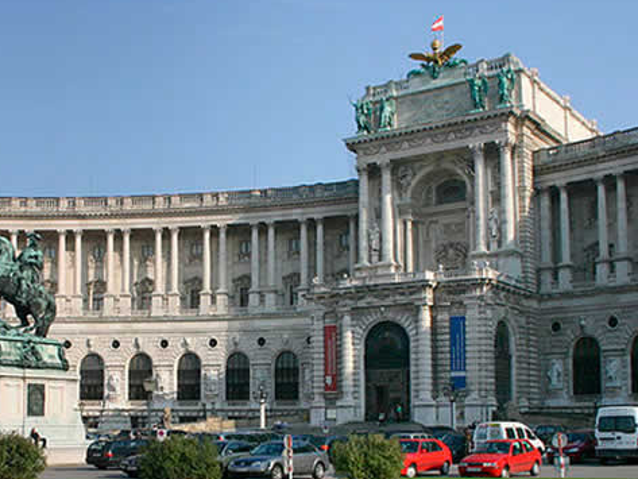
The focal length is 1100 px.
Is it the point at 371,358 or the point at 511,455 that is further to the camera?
the point at 371,358

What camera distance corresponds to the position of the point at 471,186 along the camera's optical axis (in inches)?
3094

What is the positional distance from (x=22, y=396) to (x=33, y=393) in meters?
0.65

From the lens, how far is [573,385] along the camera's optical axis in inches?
2957

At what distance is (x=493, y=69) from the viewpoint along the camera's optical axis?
78.1m

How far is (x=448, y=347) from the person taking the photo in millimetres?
71085

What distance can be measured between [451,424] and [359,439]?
36.1 meters

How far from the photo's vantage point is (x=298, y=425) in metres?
74.1

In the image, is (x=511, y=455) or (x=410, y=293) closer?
(x=511, y=455)

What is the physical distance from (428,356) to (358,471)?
3795 cm

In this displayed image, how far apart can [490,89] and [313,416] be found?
25.9 m

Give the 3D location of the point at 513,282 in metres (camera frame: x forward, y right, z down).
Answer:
(73.52, 12.85, 2.86)

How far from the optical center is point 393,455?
33730 millimetres

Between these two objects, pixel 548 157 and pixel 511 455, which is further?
pixel 548 157

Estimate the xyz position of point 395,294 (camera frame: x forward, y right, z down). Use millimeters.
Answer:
(72553, 5038, 3634)

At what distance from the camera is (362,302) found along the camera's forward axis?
73954mm

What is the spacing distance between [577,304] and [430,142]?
1524 centimetres

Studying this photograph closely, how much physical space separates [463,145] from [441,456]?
39.0m

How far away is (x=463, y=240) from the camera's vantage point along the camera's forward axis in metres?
80.0

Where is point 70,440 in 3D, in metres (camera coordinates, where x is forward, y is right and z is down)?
(46.35, -10.55, 8.55)

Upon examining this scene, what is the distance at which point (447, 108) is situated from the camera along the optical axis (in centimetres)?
7979
